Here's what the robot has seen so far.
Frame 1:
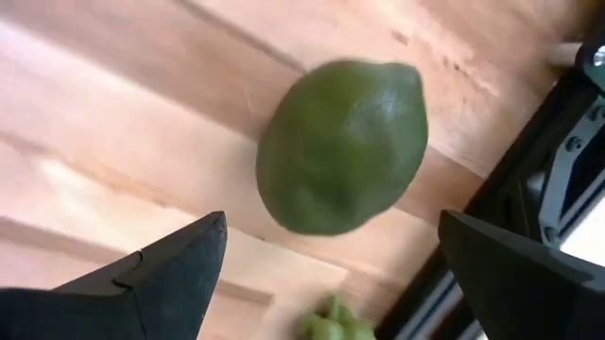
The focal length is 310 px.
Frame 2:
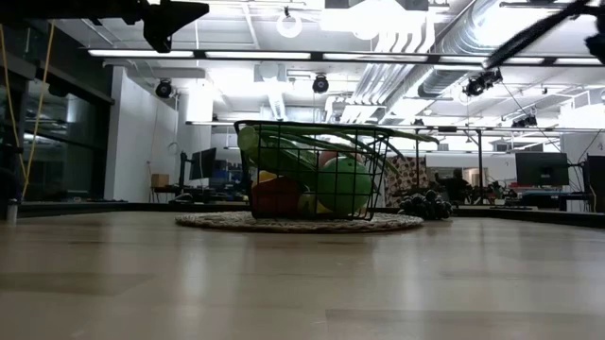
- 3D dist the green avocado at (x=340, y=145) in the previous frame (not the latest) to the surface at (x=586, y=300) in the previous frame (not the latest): 3.5in.
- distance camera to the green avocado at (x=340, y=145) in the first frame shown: 5.1in.
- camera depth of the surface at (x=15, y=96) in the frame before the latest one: 5.1in.
